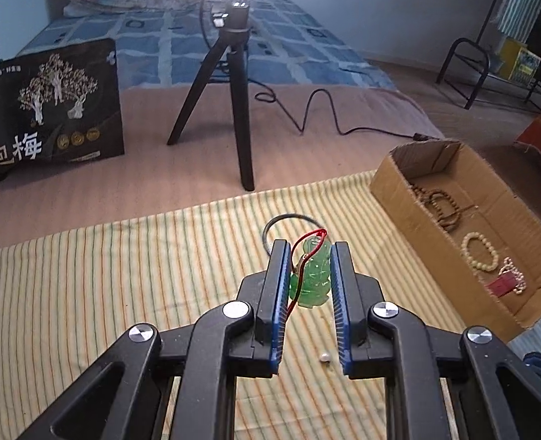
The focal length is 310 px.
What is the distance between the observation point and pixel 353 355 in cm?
7.0

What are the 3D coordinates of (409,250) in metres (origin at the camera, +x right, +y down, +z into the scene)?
(0.155, 0.039, 0.326)

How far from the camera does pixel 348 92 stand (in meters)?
0.558

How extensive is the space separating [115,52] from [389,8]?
1799 mm

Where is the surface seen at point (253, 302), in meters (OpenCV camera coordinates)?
(-0.005, 0.024, 0.089)

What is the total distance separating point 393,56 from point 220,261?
1999 mm

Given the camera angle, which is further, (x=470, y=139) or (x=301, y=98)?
(x=470, y=139)

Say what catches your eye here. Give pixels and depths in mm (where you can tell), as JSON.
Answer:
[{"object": "green jade pendant", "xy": [314, 277], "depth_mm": 120}, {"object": "clothes rack", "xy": [528, 20], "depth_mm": 1168}, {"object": "black tripod", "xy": [238, 104], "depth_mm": 310}, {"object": "black printed bag", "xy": [38, 116]}]

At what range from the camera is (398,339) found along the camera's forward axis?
0.068 metres

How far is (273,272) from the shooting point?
0.099 m

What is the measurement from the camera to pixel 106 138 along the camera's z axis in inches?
12.67

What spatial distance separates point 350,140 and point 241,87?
8.65 inches

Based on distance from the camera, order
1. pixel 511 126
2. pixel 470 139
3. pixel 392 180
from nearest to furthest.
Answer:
pixel 392 180 < pixel 470 139 < pixel 511 126

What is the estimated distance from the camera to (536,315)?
0.221m

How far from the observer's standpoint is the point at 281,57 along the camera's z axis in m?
0.671

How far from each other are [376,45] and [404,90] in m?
0.428

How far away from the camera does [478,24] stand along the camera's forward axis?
1.555m

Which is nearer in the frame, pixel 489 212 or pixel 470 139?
pixel 489 212
